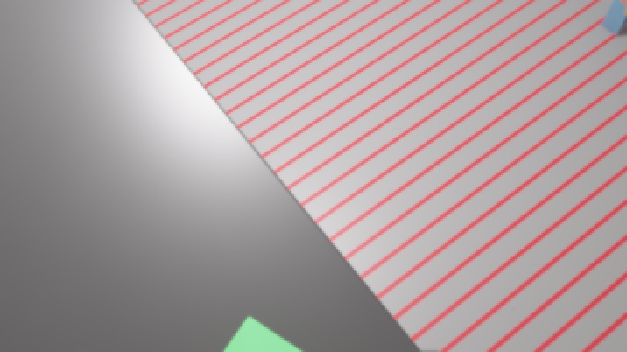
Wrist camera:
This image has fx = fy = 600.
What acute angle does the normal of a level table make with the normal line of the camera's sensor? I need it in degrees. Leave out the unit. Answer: 29
